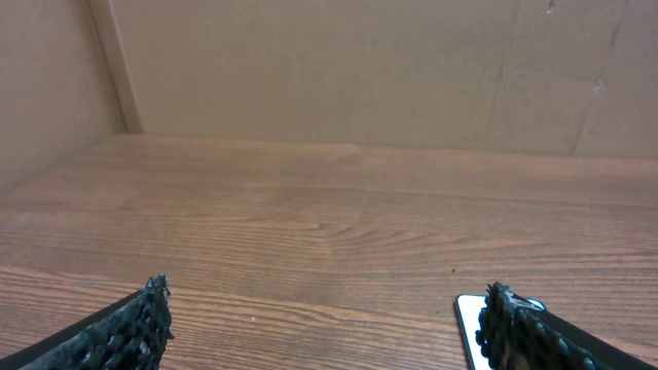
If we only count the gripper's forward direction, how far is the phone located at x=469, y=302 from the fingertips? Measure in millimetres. 150
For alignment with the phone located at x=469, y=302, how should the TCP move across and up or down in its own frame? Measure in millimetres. right by 125, then down by 152
